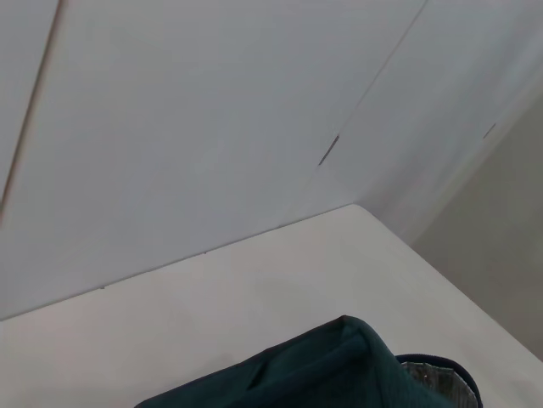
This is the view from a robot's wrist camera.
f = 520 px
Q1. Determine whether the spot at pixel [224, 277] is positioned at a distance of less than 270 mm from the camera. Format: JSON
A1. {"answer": false}

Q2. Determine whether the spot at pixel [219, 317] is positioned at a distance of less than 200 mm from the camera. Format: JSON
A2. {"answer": false}

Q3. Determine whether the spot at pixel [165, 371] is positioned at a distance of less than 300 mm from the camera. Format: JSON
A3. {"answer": false}

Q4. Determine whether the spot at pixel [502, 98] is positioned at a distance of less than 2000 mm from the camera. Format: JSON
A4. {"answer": true}

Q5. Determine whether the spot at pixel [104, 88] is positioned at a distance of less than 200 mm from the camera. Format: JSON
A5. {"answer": false}

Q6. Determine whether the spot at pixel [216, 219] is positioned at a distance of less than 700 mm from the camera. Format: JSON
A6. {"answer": true}

